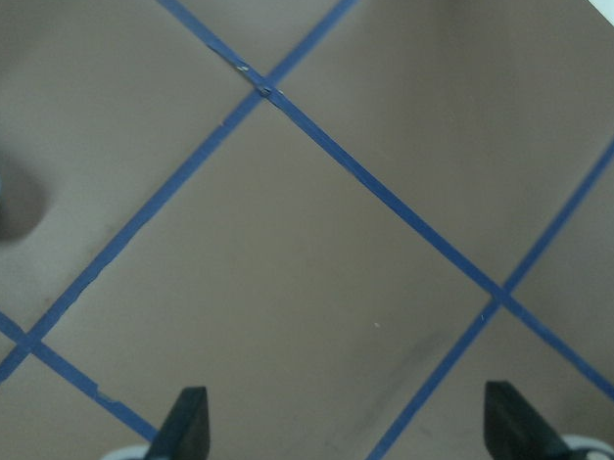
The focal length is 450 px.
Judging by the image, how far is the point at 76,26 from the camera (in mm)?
312

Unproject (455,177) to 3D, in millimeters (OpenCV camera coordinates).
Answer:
(114, -40, 349)

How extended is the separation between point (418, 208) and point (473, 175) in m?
0.052

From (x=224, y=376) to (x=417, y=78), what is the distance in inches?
10.33

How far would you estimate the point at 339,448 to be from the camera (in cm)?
33.3

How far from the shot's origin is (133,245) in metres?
0.315

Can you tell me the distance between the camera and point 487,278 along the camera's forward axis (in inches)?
13.82

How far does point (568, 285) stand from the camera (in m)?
0.360

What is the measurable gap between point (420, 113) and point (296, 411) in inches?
9.46

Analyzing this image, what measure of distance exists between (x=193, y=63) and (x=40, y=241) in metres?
0.161

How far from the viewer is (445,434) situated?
1.128ft

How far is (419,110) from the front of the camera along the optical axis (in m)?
0.346

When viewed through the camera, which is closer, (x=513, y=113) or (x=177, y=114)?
(x=177, y=114)

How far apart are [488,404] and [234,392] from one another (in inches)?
8.62

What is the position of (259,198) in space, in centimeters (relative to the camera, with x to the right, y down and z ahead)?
(-3.4, -2.3, 32.8)

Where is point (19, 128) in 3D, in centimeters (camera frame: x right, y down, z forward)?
(-19.4, -6.8, 30.6)

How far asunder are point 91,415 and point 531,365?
32.6cm

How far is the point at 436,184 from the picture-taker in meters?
0.346

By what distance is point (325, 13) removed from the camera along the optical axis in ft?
1.105

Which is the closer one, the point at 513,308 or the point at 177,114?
the point at 177,114

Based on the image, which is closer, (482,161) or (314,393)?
(314,393)
